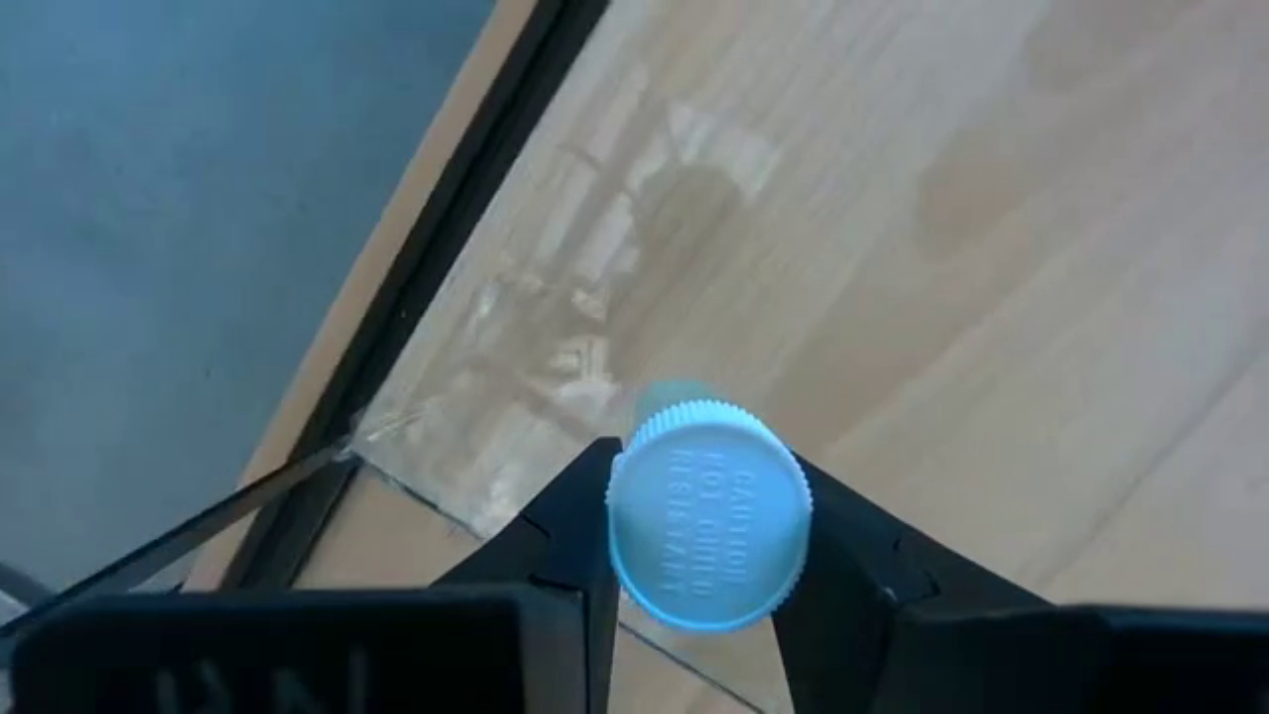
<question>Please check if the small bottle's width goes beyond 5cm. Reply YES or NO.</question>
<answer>NO</answer>
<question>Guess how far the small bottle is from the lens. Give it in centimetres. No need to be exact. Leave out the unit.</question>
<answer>8</answer>
